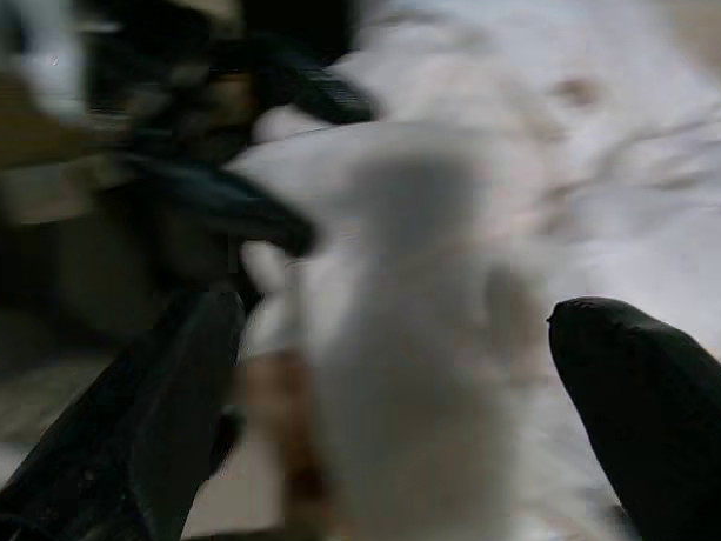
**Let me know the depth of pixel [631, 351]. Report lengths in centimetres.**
Approx. 7.7cm.

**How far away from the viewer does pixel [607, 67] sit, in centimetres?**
Approx. 22.0cm.

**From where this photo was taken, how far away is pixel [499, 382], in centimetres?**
Approx. 15.8cm.

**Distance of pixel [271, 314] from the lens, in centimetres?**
Approx. 19.8cm.

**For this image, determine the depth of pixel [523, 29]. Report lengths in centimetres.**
Approx. 20.5cm.

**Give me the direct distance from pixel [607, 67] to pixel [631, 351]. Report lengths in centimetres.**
Approx. 19.3cm.

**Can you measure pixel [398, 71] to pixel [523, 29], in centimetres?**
Approx. 5.9cm.

